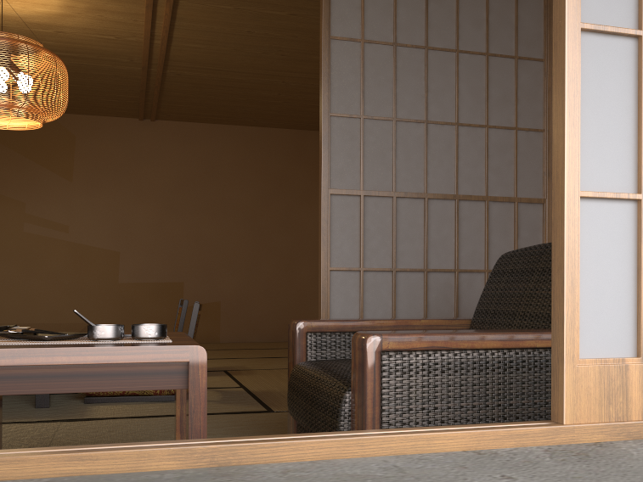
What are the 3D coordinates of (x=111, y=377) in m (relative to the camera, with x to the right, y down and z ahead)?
(-0.46, 0.30, 1.68)

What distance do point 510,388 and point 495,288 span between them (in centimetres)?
73

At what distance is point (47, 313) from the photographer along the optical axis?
26.9ft

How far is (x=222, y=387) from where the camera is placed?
4749 millimetres

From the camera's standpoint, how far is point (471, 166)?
398 centimetres

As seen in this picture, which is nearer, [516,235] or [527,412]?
[527,412]

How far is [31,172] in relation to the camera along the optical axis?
8262mm

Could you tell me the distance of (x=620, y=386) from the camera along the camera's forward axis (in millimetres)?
1251

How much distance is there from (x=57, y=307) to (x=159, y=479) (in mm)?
7698

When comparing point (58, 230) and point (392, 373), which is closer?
point (392, 373)

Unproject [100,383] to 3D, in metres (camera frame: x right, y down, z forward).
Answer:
(-0.48, 0.32, 1.67)

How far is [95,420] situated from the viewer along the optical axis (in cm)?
357

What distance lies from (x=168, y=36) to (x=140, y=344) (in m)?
4.50

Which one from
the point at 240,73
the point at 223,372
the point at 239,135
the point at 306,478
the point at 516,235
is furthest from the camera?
the point at 239,135

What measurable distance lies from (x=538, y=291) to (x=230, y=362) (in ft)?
14.7

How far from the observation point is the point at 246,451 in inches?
42.7

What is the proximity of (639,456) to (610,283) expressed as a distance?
2333 mm

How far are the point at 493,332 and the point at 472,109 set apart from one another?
7.79ft

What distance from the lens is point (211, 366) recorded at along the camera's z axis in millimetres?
6046

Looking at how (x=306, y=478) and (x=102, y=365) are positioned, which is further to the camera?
(x=102, y=365)

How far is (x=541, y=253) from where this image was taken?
2262 millimetres

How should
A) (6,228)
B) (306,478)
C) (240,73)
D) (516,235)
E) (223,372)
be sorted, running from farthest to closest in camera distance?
(6,228), (240,73), (223,372), (516,235), (306,478)

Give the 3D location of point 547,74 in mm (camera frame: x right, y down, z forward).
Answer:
(943, -696, 3141)
